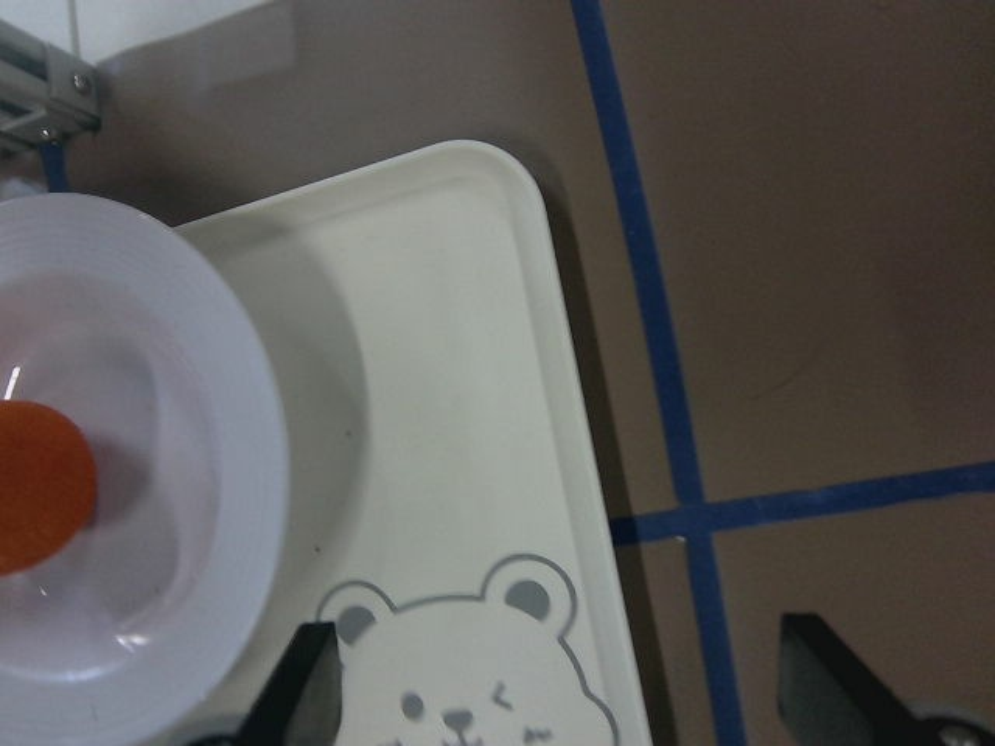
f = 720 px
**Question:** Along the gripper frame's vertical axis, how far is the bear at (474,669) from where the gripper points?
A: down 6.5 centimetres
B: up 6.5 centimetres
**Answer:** A: down 6.5 centimetres

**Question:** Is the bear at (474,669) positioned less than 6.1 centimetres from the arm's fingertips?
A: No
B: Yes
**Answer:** A: No

